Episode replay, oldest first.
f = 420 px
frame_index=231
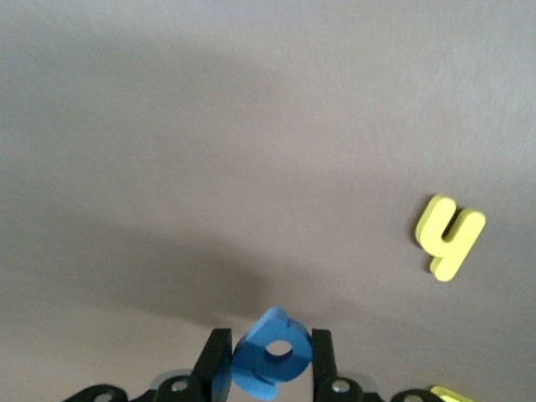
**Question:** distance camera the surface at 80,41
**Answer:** About 6.6 in.

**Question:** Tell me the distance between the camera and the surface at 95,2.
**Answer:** About 6.5 in.

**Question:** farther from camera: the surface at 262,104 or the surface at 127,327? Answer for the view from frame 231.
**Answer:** The surface at 127,327.

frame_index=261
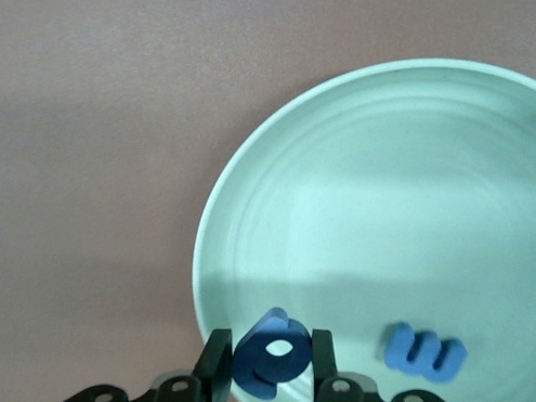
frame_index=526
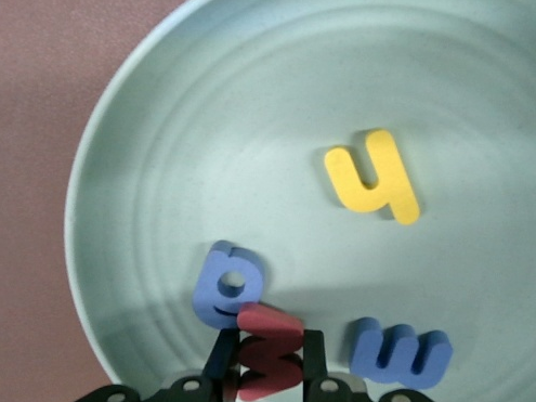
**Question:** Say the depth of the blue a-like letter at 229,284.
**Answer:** About 6.4 in.

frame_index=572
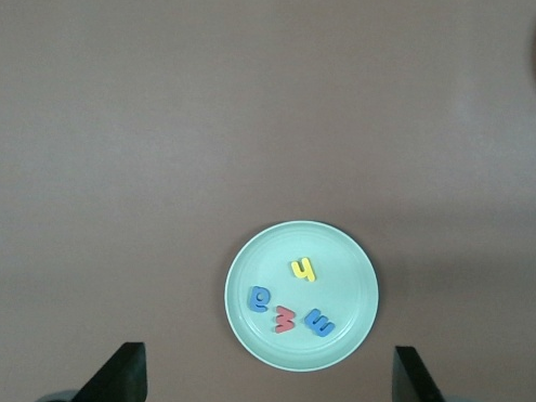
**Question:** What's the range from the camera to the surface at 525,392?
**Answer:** About 22.1 in.

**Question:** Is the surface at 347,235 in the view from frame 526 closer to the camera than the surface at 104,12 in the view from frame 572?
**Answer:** Yes.

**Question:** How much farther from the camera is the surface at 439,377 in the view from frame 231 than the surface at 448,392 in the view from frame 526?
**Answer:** 1.2 in.

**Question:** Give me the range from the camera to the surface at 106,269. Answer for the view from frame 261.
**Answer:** About 9.0 in.

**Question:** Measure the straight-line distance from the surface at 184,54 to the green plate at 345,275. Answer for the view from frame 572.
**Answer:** About 14.2 in.

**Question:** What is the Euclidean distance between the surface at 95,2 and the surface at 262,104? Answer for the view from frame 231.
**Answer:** About 2.9 in.

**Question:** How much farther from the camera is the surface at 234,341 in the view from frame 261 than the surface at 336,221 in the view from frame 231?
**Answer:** 1.1 in.

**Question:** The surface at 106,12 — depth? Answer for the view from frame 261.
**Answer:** About 7.8 in.

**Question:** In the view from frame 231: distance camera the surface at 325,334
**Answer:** About 6.0 in.

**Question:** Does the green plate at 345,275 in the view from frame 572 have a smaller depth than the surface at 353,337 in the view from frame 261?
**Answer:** No.

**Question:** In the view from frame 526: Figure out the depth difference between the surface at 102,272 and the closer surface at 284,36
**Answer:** About 0.9 in.

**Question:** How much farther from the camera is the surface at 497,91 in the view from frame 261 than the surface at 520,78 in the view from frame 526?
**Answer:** 1.5 in.

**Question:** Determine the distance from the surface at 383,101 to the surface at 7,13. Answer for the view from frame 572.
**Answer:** About 19.7 in.

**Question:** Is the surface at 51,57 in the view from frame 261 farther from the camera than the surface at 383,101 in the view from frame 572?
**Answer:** No.

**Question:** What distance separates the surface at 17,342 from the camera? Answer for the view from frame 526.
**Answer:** About 7.5 in.

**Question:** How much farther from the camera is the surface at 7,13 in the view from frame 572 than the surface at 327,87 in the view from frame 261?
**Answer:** 15.9 in.

